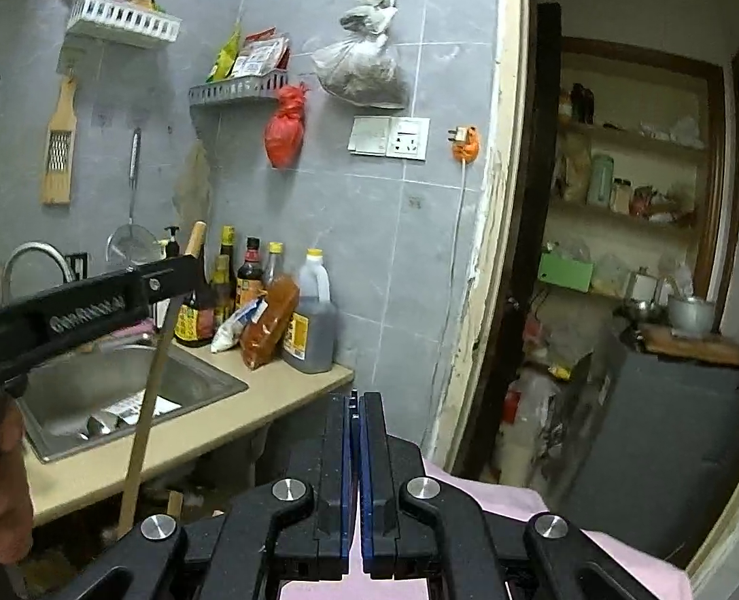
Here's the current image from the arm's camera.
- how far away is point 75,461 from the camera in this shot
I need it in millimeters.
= 435
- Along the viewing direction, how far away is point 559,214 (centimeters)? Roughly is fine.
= 189
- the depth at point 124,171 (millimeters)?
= 841
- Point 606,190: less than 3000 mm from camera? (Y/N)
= Y
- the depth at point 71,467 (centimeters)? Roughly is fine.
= 42
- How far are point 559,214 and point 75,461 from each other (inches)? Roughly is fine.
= 82
